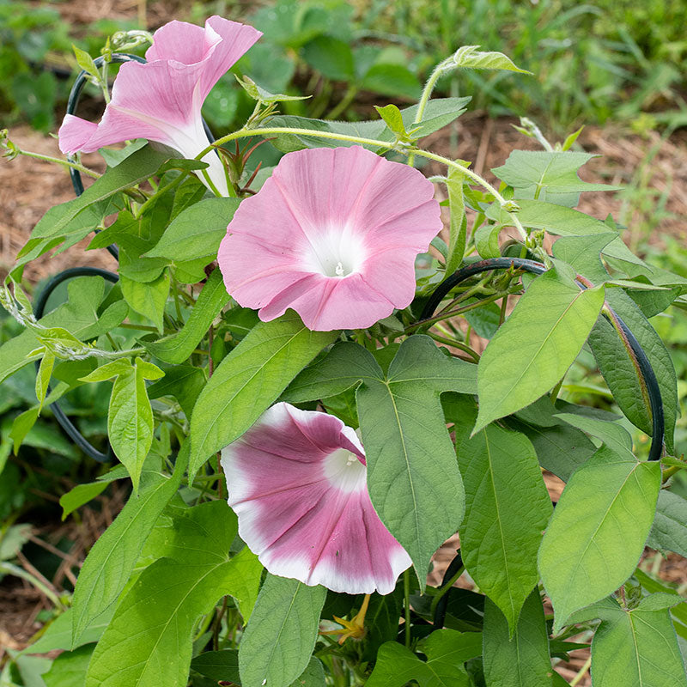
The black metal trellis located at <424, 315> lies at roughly 59.1 centimeters from the camera.
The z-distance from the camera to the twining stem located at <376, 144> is 55.8 centimeters.
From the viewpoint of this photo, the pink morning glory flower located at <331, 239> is 56.7 centimeters away.
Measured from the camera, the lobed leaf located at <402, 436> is 52.5 centimeters away.
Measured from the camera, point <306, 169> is 55.2 centimeters away.
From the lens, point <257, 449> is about 56.2 centimeters away.
